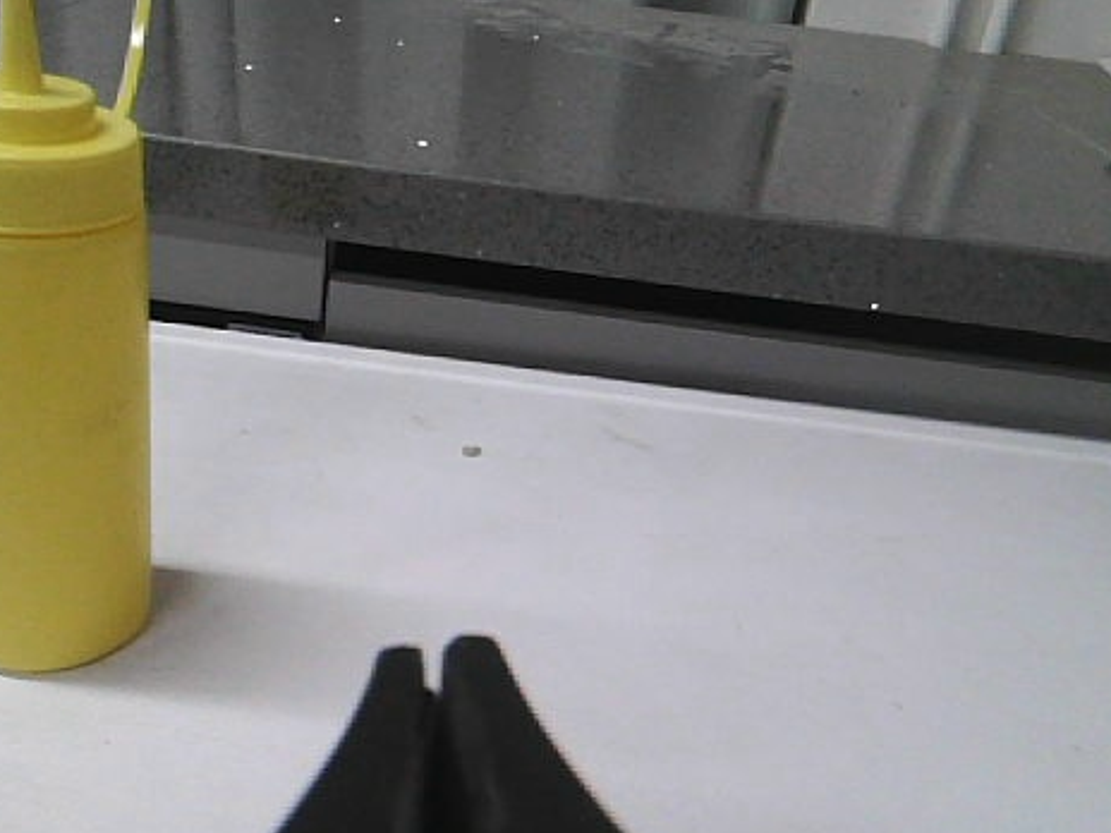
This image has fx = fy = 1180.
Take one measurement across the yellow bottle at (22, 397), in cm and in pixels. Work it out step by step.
Real size: about 18.5 cm
Edges: (13, 668), (35, 25)
Size in pixels = sqrt((35 - 13)^2 + (668 - 25)^2) = 643 px
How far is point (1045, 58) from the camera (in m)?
1.060
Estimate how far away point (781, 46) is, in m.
0.971
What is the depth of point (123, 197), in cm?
31.1
